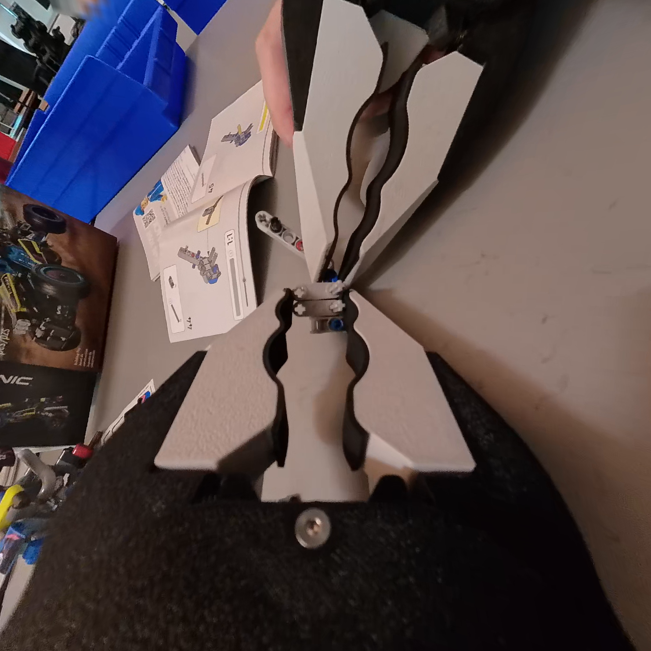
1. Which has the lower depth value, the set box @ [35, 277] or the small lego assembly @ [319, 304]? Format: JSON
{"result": "small lego assembly"}
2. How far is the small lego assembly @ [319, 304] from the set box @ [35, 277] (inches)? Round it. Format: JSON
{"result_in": 13}
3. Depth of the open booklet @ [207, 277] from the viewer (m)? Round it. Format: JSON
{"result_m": 0.22}
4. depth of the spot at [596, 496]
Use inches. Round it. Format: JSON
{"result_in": 4}
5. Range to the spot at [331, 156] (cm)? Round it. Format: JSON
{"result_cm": 12}
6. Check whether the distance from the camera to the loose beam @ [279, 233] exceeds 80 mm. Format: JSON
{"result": true}
